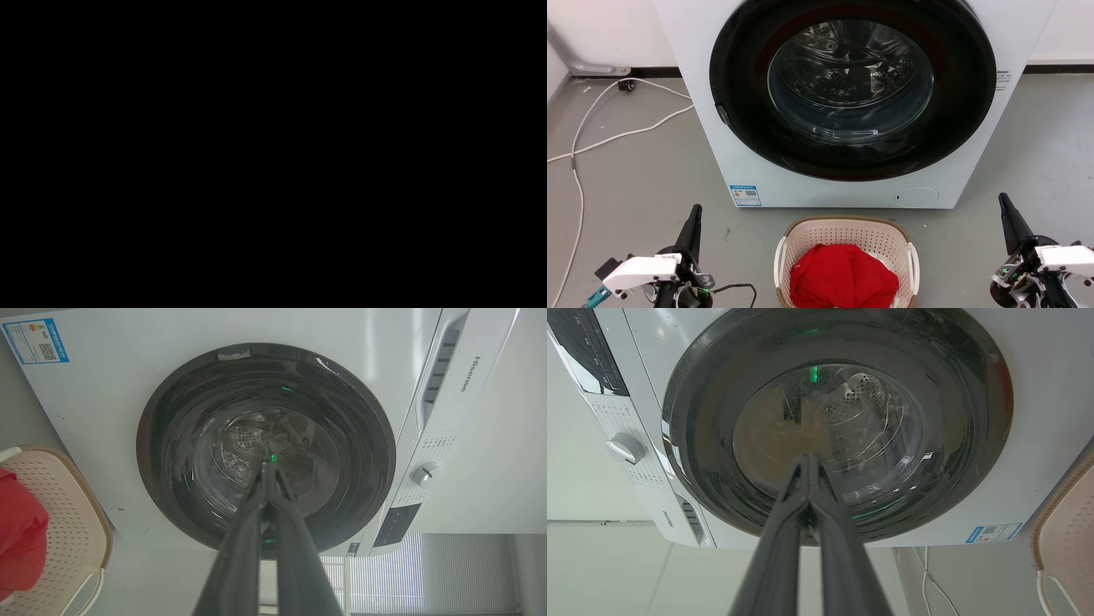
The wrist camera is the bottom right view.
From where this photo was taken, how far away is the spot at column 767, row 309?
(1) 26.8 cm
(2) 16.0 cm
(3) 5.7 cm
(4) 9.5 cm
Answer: 1
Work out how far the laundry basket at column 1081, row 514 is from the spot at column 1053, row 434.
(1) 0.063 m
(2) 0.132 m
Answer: 2
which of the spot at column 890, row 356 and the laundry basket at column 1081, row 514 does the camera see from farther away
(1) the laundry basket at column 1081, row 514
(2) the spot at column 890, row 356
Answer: 1
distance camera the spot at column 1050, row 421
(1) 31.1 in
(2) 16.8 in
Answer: 2
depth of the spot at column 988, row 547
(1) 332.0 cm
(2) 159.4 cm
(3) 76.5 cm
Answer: 3
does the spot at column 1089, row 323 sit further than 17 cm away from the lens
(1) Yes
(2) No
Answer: 1
